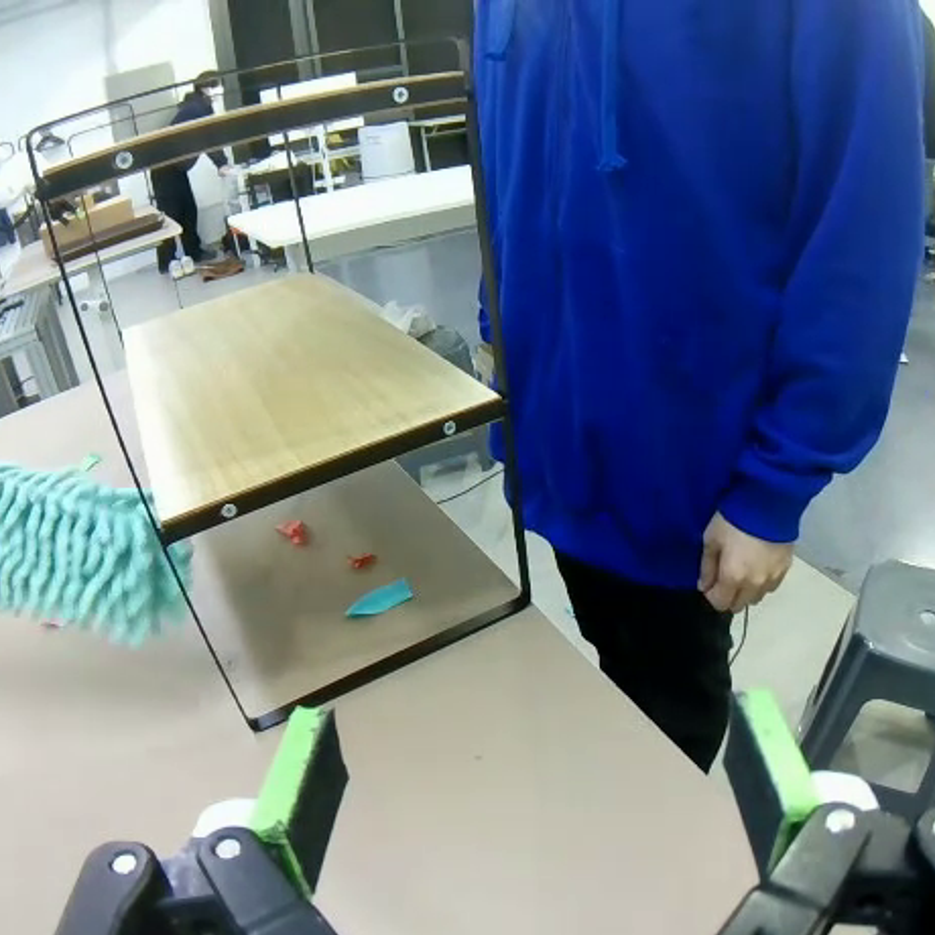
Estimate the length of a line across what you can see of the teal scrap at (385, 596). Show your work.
Real size ≈ 5.1 cm
Edges: (347, 616), (409, 585)
Size in pixels = √((409 − 347)² + (616 − 585)²) = 69 px
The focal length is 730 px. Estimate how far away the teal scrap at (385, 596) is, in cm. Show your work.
Distance from the camera = focal length × real size / size in pixels = 730 × 5.1 / 69 = 54.0 cm
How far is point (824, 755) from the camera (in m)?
1.116
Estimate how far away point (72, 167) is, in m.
0.254
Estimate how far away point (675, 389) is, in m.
0.581
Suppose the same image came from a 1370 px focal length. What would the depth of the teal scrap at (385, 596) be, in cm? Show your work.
Distance from the camera = focal length × real size / size in pixels = 1370 × 5.1 / 69 = 101.3 cm
